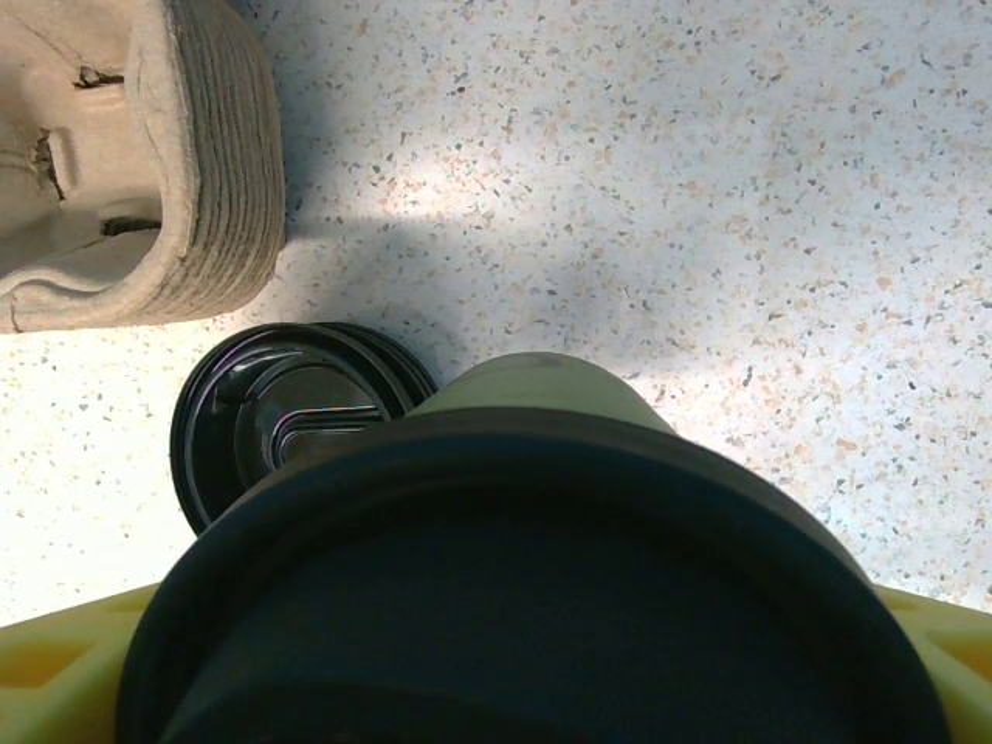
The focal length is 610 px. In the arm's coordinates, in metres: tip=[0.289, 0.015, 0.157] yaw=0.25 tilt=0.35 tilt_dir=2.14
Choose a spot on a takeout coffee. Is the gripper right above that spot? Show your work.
Takeout coffee: at (535, 589)
Going straight down, the gripper lands at: (548, 416)
Gap right in the picture ≈ 0.006 m, after correcting for the viewing angle (in raw pixels, the point is left of the landing spot)
Gap up in the picture ≈ 0.020 m, after correcting for the viewing angle (in raw pixels, the point is below the landing spot)
Picture right, in the arm's axes = (cos(yaw), sin(yaw)) = (cos(0.25), sin(0.25)) = (0.969, 0.247)
Picture up, in the arm's axes = (-sin(yaw), cos(yaw)) = (-0.247, 0.969)
Move = gap right × picture right + gap up × picture up = 0.006 × (0.969, 0.247) + 0.020 × (-0.247, 0.969) = (0.001, 0.021) m
Goal = tip + move = (0.289, 0.015) + (0.001, 0.021) = (0.290, 0.036) m
Length of the move = √(0.001² + 0.021²) = 0.021 m
Lined up (within 0.02 m)? 0.021 ≥ 0.02, so no
